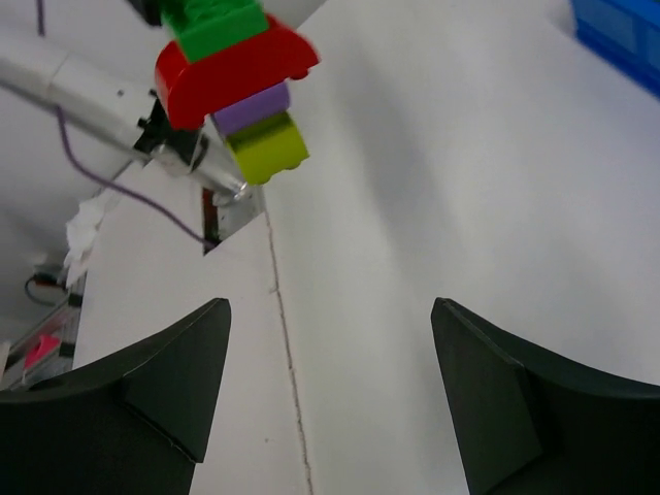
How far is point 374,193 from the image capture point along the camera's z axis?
45.2cm

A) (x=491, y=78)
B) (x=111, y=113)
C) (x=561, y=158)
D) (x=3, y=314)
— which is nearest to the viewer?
(x=561, y=158)

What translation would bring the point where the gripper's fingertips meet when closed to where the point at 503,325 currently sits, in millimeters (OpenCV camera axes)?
(134, 36, 171)

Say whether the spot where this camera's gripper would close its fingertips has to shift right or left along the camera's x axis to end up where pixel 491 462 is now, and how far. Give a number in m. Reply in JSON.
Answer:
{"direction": "right", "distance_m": 0.039}

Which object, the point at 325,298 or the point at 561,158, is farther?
the point at 325,298

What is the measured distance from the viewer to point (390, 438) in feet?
1.12

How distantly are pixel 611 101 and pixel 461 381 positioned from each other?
328mm

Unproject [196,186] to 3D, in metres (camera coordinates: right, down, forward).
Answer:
(-0.243, -0.115, 0.698)

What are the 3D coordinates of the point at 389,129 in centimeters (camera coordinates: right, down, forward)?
(6.1, -14.4, 47.5)

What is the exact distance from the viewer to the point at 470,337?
109 millimetres

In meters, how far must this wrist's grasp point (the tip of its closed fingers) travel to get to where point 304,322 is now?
0.30

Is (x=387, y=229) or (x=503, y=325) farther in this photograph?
(x=387, y=229)

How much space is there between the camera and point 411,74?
48.4 centimetres

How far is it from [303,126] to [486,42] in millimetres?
260

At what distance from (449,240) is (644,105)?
183mm

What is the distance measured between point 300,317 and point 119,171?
77.7 cm

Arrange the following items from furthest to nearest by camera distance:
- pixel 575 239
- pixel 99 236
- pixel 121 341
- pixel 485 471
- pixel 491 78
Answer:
pixel 99 236, pixel 121 341, pixel 491 78, pixel 575 239, pixel 485 471

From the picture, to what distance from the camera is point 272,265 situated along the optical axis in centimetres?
50.7

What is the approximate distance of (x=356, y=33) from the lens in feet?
1.93

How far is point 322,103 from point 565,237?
0.38m

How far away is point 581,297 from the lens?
29.3 centimetres

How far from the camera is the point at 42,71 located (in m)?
0.43

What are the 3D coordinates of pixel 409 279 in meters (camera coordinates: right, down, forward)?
(0.069, 0.026, 0.385)

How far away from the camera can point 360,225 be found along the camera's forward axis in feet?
1.47

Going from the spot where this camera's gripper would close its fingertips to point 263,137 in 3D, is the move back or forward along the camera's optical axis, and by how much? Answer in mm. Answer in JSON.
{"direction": "forward", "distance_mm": 26}

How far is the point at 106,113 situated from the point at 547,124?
1.547ft
